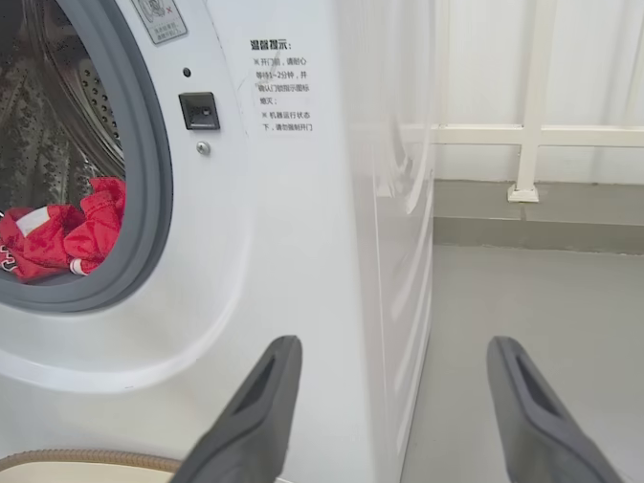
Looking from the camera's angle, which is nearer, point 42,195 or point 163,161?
point 163,161

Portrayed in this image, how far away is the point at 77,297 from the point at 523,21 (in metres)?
1.118

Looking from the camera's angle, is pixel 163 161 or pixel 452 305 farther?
pixel 452 305

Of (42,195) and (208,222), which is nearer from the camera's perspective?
(208,222)

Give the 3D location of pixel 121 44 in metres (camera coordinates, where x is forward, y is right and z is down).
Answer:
(0.309, -0.117, -0.115)

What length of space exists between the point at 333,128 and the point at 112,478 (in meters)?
0.445

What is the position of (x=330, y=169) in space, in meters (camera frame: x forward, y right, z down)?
(0.281, 0.005, -0.041)

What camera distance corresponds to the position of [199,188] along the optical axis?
1.111 feet

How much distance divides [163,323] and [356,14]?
28.3cm

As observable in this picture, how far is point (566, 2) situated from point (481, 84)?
24.7 centimetres

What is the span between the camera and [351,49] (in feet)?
0.870

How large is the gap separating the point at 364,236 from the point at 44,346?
13.78 inches

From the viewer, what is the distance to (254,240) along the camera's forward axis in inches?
12.61

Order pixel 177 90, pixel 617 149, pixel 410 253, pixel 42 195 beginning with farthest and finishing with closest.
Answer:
1. pixel 617 149
2. pixel 42 195
3. pixel 410 253
4. pixel 177 90

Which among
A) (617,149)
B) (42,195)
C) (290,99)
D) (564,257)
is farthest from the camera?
(617,149)

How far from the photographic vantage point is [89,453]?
0.489m

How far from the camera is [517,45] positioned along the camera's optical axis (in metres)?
1.136

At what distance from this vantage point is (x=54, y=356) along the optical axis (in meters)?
0.473

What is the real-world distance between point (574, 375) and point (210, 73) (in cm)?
67.9

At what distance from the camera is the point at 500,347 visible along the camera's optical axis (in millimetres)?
99

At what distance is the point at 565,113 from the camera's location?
1.149 meters

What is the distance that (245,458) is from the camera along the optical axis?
7.4cm

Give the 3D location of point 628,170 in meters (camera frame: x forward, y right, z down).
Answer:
(1.180, 0.800, -0.192)
